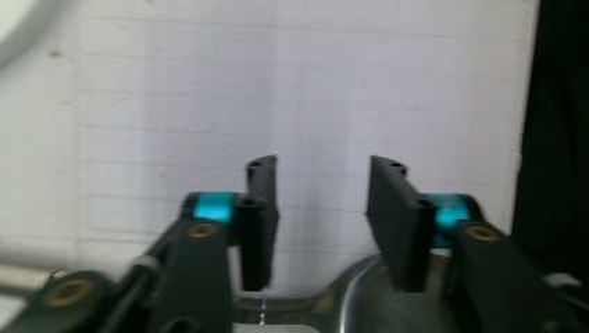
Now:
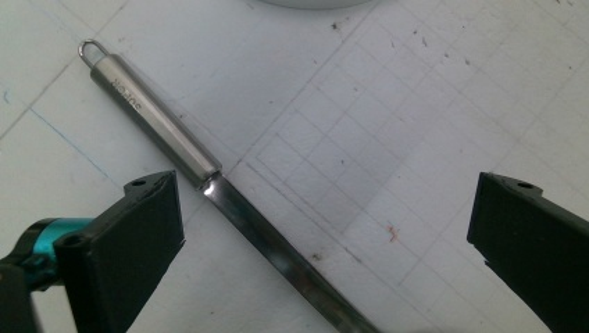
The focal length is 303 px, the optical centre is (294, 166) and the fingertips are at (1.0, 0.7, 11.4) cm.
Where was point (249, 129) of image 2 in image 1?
[61, 209]
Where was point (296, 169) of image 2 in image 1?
[129, 212]
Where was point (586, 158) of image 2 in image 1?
out of view
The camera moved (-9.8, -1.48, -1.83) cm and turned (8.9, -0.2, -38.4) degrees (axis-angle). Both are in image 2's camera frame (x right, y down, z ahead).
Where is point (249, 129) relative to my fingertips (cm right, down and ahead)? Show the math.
In image 1: (61, 209)
Lens distortion: small
With the camera's turn undone = (61, 209) rotated by (-8.9, 0.2, 38.4) degrees = (73, 100)
Parallax in x = 73 - 249 = -176 px
Pixels from centre = 73 - 294 = -221 px
Depth = (focal length * move right - pixels from centre * move ahead) / parallax = (303 * (-9.8) - (-221) * (-1.83)) / (-176) = (-2969.4 - 404.43) / (-176) = -3373.83 / (-176) = 19.2 cm
Right of the camera = (x - centre x) * depth / focal length = (249 - 294) * 19.2 / 303 = -2.9 cm
Down from the camera = (y - centre y) * depth / focal length = (129 - 166) * 19.2 / 303 = -2.3 cm
From the fingertips = (right, down, depth) - fingertips = (-2.9, -2.3, 19.2) - (1.0, 0.7, 11.4) = (-3.9, -3.0, 7.8) cm
Would the fingertips close on that exact spot? no
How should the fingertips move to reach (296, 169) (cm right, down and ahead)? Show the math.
In image 1: (129, 212)
Lens distortion: small
With the camera's turn undone = (129, 212) rotated by (-8.9, 0.2, 38.4) degrees = (121, 143)
Parallax in x = 121 - 296 = -175 px
Pixels from centre = 121 - 294 = -173 px
Depth = (focal length * move right - pixels from centre * move ahead) / parallax = (303 * (-9.8) - (-173) * (-1.83)) / (-175) = (-2969.4 - 316.59) / (-175) = -3285.99 / (-175) = 18.8 cm
Right of the camera = (x - centre x) * depth / focal length = (296 - 294) * 18.8 / 303 = 0.1 cm
Down from the camera = (y - centre y) * depth / focal length = (169 - 166) * 18.8 / 303 = 0.2 cm
From the fingertips = (right, down, depth) - fingertips = (0.1, 0.2, 18.8) - (1.0, 0.7, 11.4) = (-0.9, -0.5, 7.4) cm
Would the fingertips close on that exact spot? no
